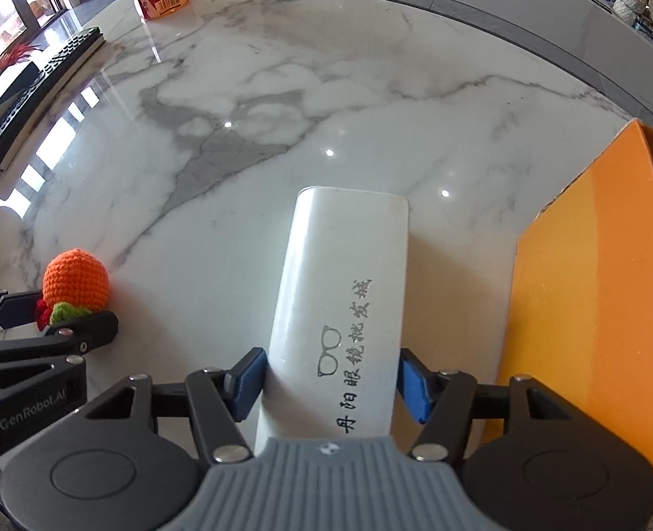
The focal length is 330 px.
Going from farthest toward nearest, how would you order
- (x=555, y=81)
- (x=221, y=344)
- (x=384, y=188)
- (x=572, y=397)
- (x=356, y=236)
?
1. (x=555, y=81)
2. (x=384, y=188)
3. (x=221, y=344)
4. (x=356, y=236)
5. (x=572, y=397)

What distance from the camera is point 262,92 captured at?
230 millimetres

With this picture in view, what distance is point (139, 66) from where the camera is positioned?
0.253m

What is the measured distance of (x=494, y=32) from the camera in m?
0.945

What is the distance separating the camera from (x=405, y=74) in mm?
240

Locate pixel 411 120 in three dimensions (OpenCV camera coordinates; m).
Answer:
(0.059, -0.103, 0.220)

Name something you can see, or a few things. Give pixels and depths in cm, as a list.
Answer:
- orange flat-sided cardboard box (595, 296): 9.5 cm

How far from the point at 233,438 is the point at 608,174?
0.157 m

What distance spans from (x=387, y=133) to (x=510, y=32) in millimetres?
1319

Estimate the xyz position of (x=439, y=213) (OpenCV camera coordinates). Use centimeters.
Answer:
(6.7, -3.1, 19.3)

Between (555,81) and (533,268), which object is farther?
(555,81)

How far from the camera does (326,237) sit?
136 millimetres

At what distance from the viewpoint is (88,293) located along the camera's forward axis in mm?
147

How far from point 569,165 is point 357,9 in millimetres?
259

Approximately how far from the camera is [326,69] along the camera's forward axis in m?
0.240

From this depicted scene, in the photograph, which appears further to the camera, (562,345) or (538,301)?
(538,301)

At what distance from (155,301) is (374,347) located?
0.125 m

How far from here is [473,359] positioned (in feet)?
0.535
